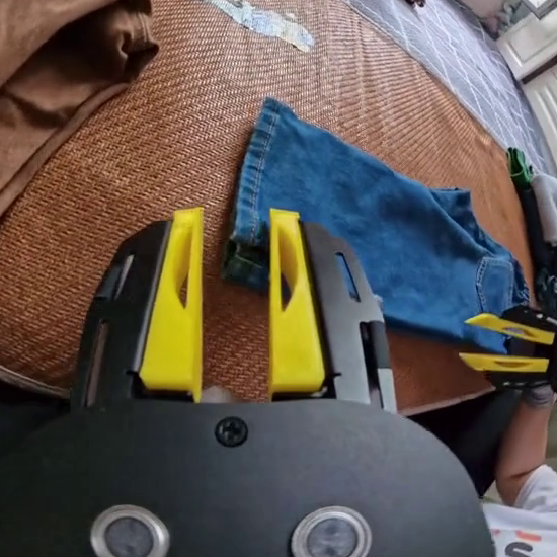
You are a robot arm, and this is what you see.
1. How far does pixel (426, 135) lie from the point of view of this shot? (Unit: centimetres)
around 74.9 centimetres
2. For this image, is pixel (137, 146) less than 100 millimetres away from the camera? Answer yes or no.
no
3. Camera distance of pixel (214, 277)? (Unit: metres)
around 0.354 metres
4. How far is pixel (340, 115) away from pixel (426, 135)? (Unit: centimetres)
around 40.3 centimetres
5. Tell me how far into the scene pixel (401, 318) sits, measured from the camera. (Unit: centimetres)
around 53.1 centimetres
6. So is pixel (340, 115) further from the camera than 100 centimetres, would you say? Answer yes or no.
no
